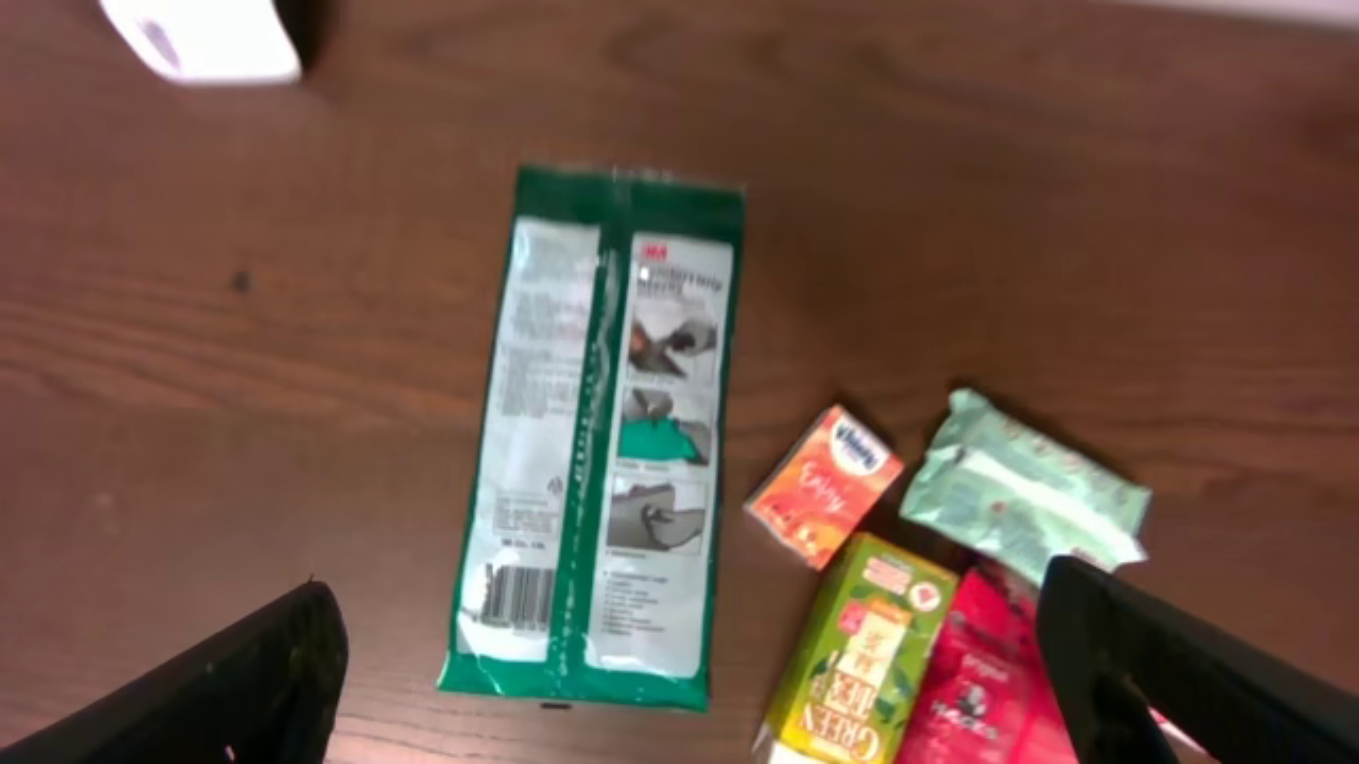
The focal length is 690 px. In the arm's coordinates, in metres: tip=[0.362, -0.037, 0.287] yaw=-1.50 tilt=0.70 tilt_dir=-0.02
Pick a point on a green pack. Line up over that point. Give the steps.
Green pack: at (846, 692)
Where the gripper would land: (634, 582)
Error right in the image ~ 0.107 m
Error up in the image ~ -0.053 m
Image right, in the arm's axes = (cos(yaw), sin(yaw)) = (cos(-1.50), sin(-1.50)) = (0.071, -0.997)
Image up, in the arm's axes = (-sin(yaw), cos(yaw)) = (0.997, 0.071)
Move = error right * image right + error up * image up = 0.107 * (0.071, -0.997) + (-0.053) * (0.997, 0.071) = (-0.045, -0.110) m
New position = tip + move = (0.362, -0.037) + (-0.045, -0.110) = (0.317, -0.147) m
Length of the move = sqrt((-0.045)**2 + (-0.110)**2) = 0.119 m
Lined up before the move (within 0.02 m)? 0.119 >= 0.02, so no
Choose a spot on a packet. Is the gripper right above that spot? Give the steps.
Packet: at (582, 593)
Where the gripper would land: (634, 582)
Error right in the image ~ -0.027 m
Error up in the image ~ -0.006 m
Image right, in the arm's axes = (cos(yaw), sin(yaw)) = (cos(-1.50), sin(-1.50)) = (0.071, -0.997)
Image up, in the arm's axes = (-sin(yaw), cos(yaw)) = (0.997, 0.071)
Move = error right * image right + error up * image up = -0.027 * (0.071, -0.997) + (-0.006) * (0.997, 0.071) = (-0.008, 0.026) m
New position = tip + move = (0.362, -0.037) + (-0.008, 0.026) = (0.354, -0.011) m
Length of the move = sqrt((-0.008)**2 + 0.026**2) = 0.027 m
Lined up (within 0.02 m)? 0.027 >= 0.02, so no
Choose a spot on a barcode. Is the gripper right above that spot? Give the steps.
Barcode: at (517, 608)
Where the gripper would land: (634, 582)
Error right in the image ~ -0.060 m
Error up in the image ~ -0.014 m
Image right, in the arm's axes = (cos(yaw), sin(yaw)) = (cos(-1.50), sin(-1.50)) = (0.071, -0.997)
Image up, in the arm's axes = (-sin(yaw), cos(yaw)) = (0.997, 0.071)
Move = error right * image right + error up * image up = -0.060 * (0.071, -0.997) + (-0.014) * (0.997, 0.071) = (-0.018, 0.059) m
New position = tip + move = (0.362, -0.037) + (-0.018, 0.059) = (0.344, 0.022) m
Length of the move = sqrt((-0.018)**2 + 0.059**2) = 0.062 m
Lined up (within 0.02 m)? 0.062 >= 0.02, so no
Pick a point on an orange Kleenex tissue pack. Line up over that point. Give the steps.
Orange Kleenex tissue pack: at (837, 470)
Where the gripper would land: (634, 582)
Error right in the image ~ 0.107 m
Error up in the image ~ 0.060 m
Image right, in the arm's axes = (cos(yaw), sin(yaw)) = (cos(-1.50), sin(-1.50)) = (0.071, -0.997)
Image up, in the arm's axes = (-sin(yaw), cos(yaw)) = (0.997, 0.071)
Move = error right * image right + error up * image up = 0.107 * (0.071, -0.997) + 0.060 * (0.997, 0.071) = (0.067, -0.102) m
New position = tip + move = (0.362, -0.037) + (0.067, -0.102) = (0.429, -0.139) m
Length of the move = sqrt(0.067**2 + (-0.102)**2) = 0.122 m
Lined up before the move (within 0.02 m)? 0.122 >= 0.02, so no
